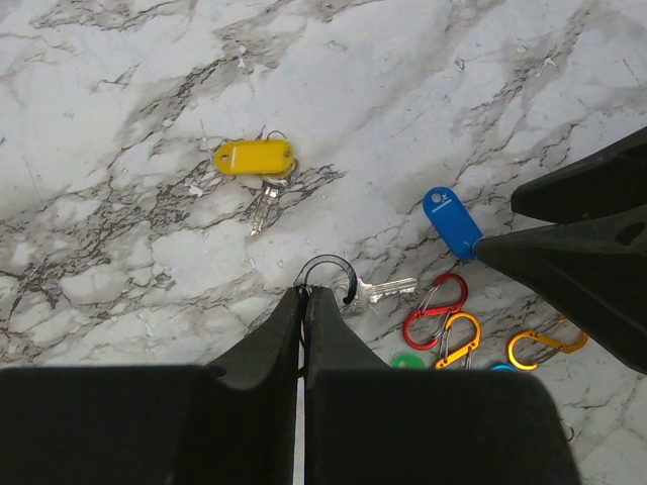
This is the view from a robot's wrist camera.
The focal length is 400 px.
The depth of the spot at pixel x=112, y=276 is 23.9 centimeters.
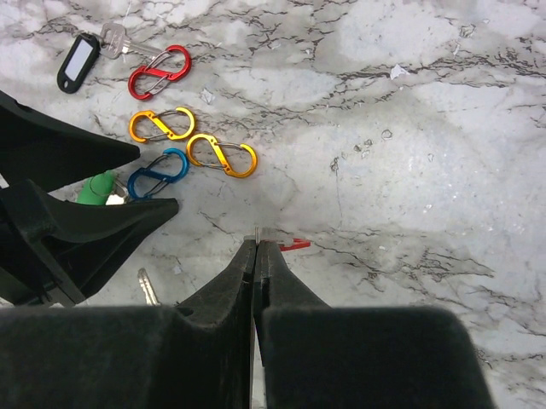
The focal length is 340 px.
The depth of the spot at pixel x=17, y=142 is 16.4 centimeters.
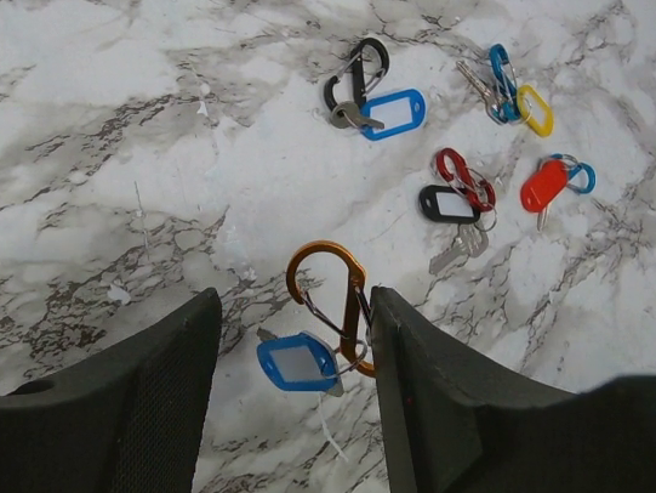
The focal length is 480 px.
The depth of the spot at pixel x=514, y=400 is 6.5 centimeters.
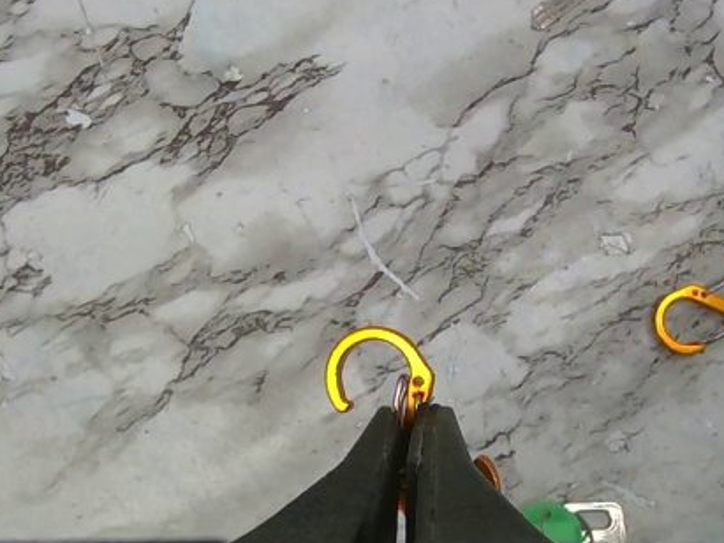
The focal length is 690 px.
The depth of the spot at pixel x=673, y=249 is 23.3 centimeters.
